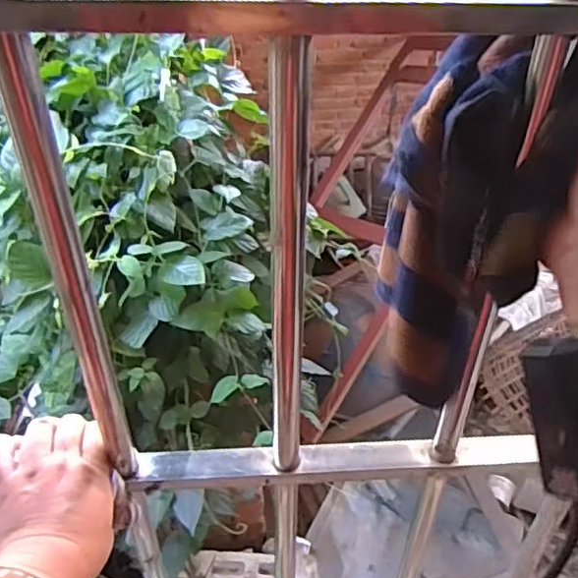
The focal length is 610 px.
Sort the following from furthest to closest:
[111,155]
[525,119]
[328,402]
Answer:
[328,402]
[111,155]
[525,119]

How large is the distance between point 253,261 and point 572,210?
3.209 feet

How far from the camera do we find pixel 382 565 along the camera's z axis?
2.155m

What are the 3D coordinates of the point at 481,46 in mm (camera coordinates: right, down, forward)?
(94, -118, 300)

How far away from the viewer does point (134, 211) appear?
3.438ft

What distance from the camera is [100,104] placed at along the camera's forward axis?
118.2 centimetres

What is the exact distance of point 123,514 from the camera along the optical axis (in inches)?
18.02

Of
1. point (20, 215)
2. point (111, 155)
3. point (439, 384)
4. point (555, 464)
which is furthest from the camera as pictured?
point (20, 215)

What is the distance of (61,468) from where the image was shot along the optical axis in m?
0.419

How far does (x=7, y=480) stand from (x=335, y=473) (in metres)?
0.228

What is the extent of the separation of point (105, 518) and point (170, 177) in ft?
2.362

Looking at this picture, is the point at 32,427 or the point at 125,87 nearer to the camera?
the point at 32,427

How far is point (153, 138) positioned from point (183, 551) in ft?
3.367

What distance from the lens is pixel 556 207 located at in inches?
11.55

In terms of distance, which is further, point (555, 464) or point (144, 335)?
point (144, 335)

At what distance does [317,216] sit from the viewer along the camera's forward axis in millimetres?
1357

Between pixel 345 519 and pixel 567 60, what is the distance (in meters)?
2.167

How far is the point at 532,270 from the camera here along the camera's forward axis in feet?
1.021

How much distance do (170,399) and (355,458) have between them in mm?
931

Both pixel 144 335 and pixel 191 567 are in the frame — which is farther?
pixel 191 567

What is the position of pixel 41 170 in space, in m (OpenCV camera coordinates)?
(-0.117, -0.056, 0.294)

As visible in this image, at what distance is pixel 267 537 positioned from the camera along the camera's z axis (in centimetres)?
215.8

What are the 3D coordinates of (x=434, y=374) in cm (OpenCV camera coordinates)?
(8.9, 5.2, 37.3)
